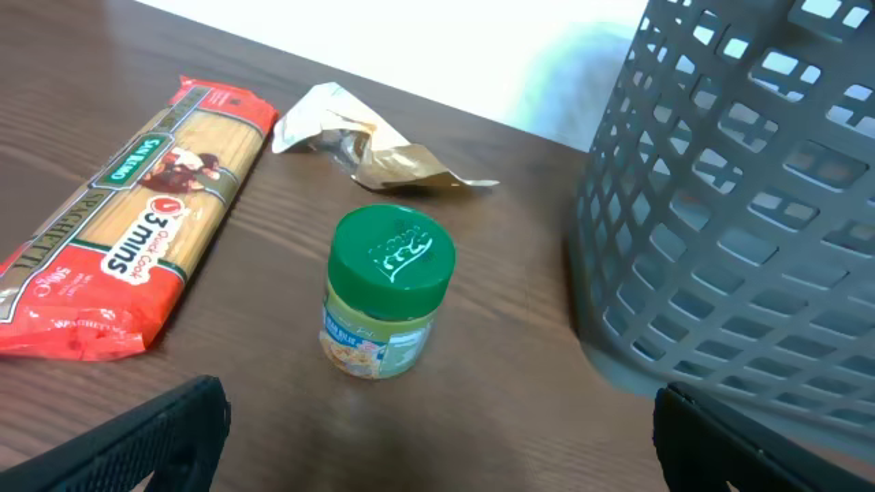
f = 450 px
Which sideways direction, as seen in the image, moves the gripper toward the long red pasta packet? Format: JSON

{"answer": "left"}

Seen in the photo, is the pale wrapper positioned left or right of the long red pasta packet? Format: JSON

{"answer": "right"}

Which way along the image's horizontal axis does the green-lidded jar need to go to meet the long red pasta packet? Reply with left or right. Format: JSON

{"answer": "left"}

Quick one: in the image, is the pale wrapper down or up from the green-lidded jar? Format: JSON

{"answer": "up"}

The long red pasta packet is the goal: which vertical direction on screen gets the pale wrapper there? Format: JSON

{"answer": "down"}

